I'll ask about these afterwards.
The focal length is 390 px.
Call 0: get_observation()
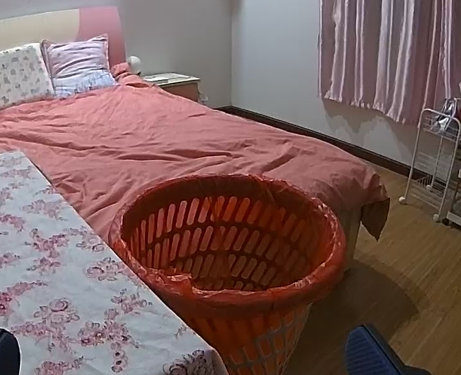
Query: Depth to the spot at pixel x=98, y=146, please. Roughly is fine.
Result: ~144 cm
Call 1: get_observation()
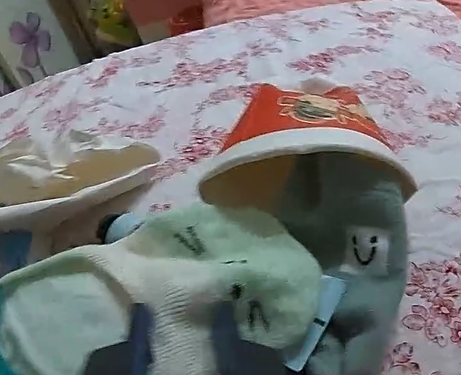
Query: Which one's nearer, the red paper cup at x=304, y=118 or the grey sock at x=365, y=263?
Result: The grey sock
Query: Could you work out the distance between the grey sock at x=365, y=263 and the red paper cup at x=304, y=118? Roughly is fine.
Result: ~7 cm
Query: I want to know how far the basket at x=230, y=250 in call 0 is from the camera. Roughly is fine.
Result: ~61 cm
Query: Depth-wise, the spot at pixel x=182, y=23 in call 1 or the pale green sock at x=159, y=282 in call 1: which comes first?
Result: The pale green sock at x=159, y=282 in call 1
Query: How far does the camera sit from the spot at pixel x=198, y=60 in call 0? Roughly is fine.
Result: ~315 cm
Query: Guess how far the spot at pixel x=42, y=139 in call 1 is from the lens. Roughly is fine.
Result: ~30 cm
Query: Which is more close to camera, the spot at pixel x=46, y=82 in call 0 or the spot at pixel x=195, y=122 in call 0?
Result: The spot at pixel x=195, y=122 in call 0
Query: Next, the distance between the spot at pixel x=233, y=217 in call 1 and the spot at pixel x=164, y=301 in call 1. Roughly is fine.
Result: ~5 cm
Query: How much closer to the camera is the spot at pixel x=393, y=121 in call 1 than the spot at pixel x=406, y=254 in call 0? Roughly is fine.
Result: 144 cm
